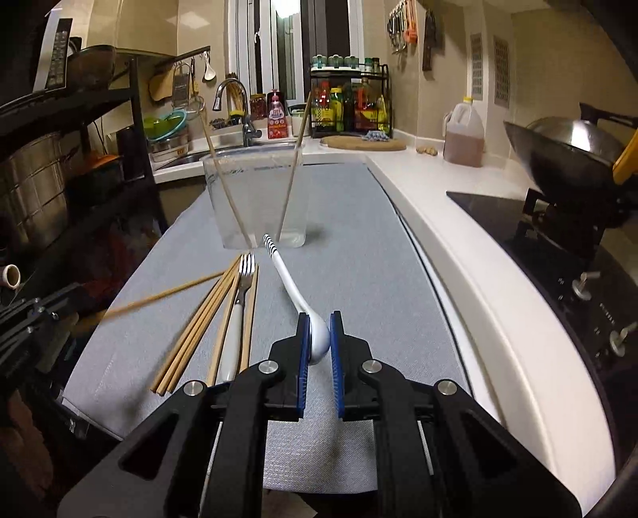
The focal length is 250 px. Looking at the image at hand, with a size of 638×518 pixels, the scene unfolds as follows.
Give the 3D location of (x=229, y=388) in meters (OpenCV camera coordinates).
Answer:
(-0.029, 0.041, 0.068)

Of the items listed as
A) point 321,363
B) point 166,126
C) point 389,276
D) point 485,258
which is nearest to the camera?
point 321,363

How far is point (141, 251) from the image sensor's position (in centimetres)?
82.6

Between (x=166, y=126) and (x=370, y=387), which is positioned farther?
(x=166, y=126)

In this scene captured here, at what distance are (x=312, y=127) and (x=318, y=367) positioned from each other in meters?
1.19

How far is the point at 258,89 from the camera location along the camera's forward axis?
3.776ft

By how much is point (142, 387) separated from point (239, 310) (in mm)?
148

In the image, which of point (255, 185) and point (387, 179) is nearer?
point (255, 185)

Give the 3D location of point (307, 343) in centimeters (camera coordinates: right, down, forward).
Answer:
(-0.5, 3.4, 9.7)

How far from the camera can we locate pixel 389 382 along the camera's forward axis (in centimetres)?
7.0

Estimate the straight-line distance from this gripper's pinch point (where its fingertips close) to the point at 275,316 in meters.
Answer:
0.15

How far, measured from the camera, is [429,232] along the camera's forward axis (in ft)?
1.03

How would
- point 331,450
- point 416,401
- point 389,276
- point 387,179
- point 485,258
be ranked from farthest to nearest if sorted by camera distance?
point 387,179 > point 389,276 > point 485,258 > point 331,450 > point 416,401

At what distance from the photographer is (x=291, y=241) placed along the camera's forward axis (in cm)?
38.2

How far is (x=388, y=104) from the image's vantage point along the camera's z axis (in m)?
0.98

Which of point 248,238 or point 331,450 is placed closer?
point 331,450

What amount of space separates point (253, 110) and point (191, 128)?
1.302 ft

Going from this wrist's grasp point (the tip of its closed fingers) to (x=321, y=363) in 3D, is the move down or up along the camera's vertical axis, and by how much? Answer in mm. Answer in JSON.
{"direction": "down", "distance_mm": 61}

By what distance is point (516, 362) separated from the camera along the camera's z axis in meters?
0.14

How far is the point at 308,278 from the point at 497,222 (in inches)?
12.59

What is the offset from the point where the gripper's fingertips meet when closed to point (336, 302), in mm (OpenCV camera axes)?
(19, 12, 152)

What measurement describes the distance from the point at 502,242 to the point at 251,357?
1.147ft

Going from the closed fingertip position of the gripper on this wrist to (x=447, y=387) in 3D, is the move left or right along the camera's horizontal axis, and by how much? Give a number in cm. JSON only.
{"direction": "right", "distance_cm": 4.1}

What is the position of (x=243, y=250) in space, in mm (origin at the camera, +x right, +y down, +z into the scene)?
(-121, -16, 380)

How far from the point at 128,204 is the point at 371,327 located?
860mm

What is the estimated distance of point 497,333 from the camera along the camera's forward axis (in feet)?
0.54

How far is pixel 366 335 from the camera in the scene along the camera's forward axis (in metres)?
0.24
